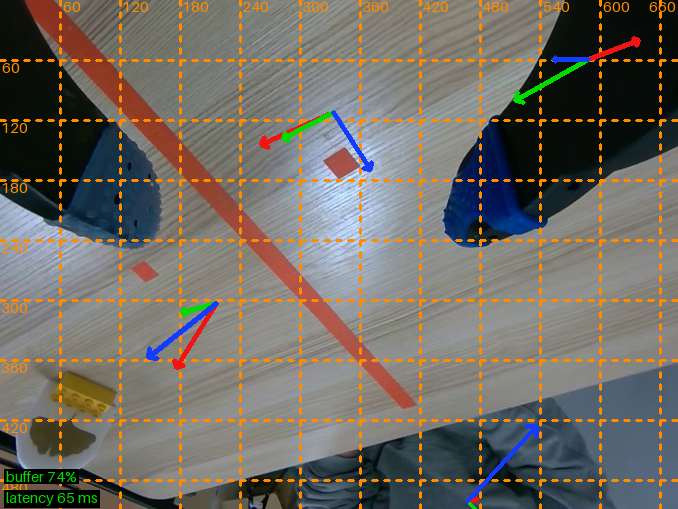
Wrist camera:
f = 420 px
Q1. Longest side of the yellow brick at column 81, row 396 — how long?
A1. The longest measurement of the yellow brick at column 81, row 396 is around 2.6 in.

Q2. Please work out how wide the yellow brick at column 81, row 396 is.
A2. The width of the yellow brick at column 81, row 396 is 1.6 in.

